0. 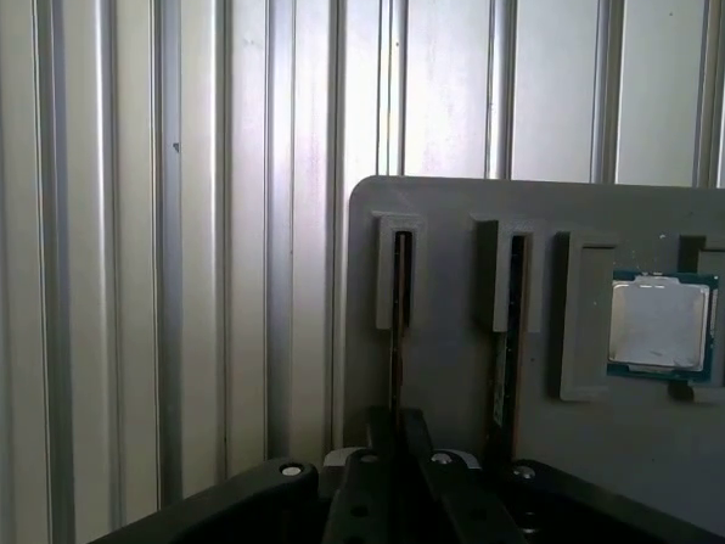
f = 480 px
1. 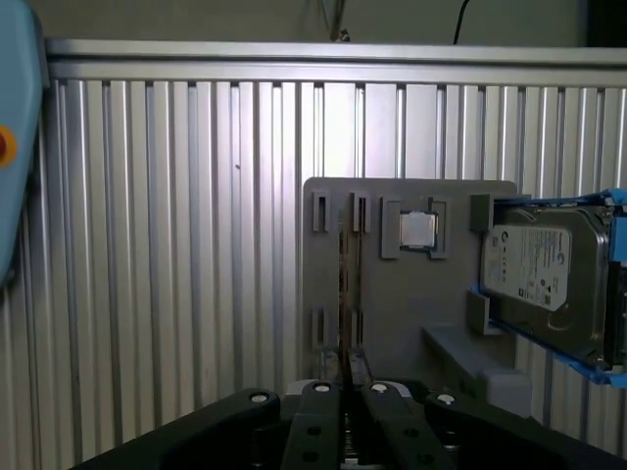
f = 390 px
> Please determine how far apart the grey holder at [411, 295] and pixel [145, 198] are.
roughly 269 millimetres
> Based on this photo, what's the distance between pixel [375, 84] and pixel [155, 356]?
roughly 339 millimetres
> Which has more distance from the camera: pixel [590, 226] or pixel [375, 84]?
pixel [375, 84]
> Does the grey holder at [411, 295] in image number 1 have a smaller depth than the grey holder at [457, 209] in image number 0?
no
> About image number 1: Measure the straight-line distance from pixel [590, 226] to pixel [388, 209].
roughly 160 millimetres
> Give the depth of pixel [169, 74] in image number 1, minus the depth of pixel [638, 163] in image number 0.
181 millimetres
